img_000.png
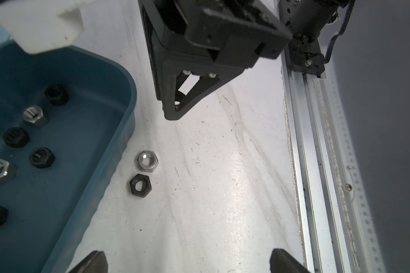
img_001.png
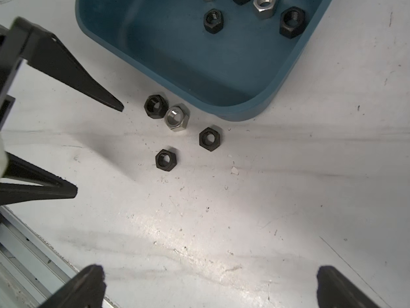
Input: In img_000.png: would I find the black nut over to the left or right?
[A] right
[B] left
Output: [B] left
